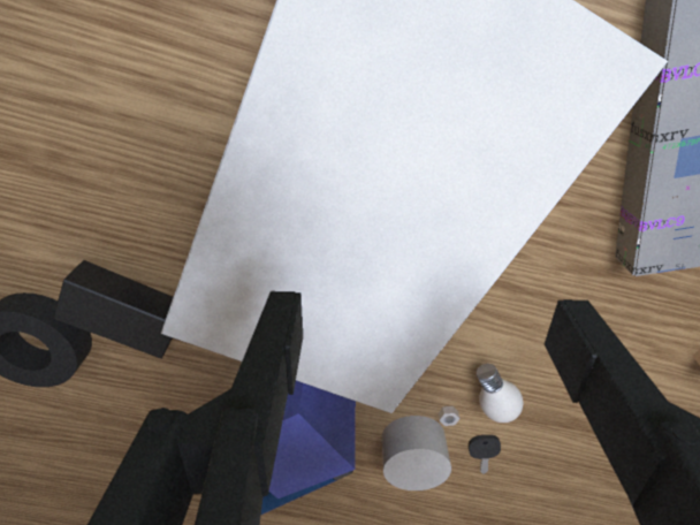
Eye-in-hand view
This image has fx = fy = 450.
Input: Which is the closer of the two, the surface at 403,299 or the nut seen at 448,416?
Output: the surface at 403,299
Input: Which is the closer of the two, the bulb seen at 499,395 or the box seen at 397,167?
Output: the box
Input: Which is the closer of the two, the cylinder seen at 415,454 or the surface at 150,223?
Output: the surface at 150,223
